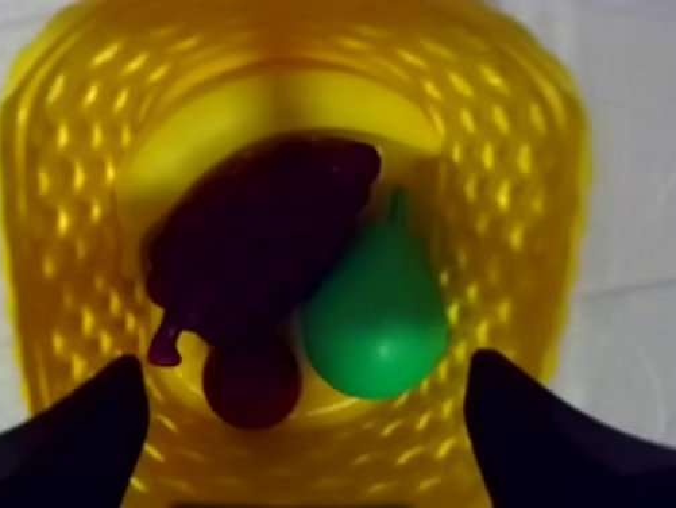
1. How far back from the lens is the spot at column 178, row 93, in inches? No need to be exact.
7 inches
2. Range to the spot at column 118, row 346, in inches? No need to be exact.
8 inches
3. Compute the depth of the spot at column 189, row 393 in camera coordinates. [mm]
253 millimetres
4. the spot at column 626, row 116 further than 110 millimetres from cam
yes
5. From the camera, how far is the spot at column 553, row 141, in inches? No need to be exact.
6 inches
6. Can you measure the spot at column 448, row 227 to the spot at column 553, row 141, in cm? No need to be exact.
8 centimetres
